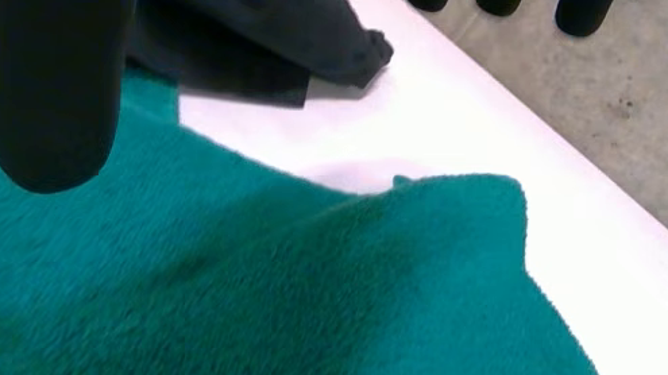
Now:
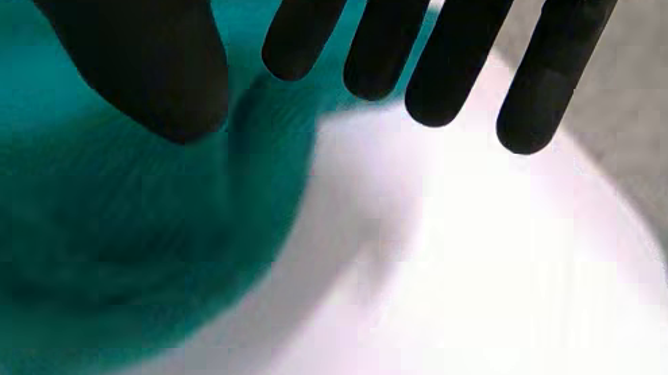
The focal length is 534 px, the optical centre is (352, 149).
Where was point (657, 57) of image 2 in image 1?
out of view
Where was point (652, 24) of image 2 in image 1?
out of view
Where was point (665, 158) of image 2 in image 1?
out of view
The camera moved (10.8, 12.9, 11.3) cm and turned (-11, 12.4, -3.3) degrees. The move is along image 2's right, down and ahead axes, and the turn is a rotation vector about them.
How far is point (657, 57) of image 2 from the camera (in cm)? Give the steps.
Same point in image 1: out of view, so can't triangulate
Estimated depth ≈ 47.1 cm
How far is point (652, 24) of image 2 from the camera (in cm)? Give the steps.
Same point in image 1: out of view, so can't triangulate
Estimated depth ≈ 46.3 cm
